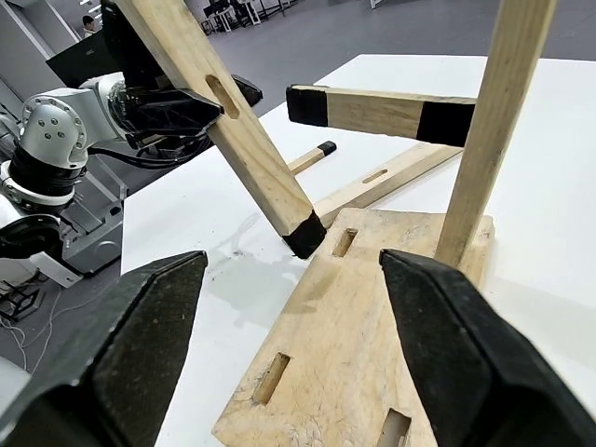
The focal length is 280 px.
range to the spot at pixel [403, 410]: 16.0 centimeters.
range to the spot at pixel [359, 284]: 22.9 centimeters.
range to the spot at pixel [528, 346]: 5.4 centimeters.
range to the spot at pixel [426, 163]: 33.2 centimeters.
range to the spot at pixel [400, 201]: 32.0 centimeters.
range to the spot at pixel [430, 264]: 7.8 centimeters.
